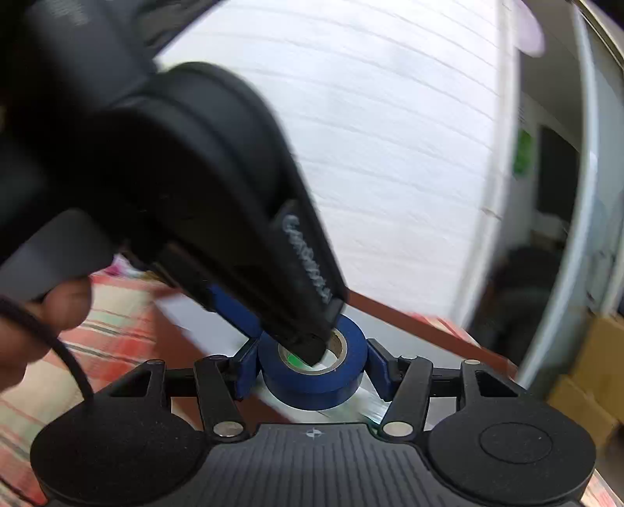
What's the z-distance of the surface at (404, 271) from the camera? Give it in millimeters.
The camera is 515 millimeters from the surface at (404, 271).
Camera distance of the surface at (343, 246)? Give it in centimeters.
Somewhere near 48.1 centimeters.
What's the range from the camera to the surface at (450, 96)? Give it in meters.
0.420 meters, roughly.
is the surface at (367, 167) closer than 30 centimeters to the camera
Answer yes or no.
No.
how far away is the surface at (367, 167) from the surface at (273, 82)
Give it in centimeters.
They're about 20.4 centimeters apart.
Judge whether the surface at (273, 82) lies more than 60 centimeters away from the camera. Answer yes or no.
No.
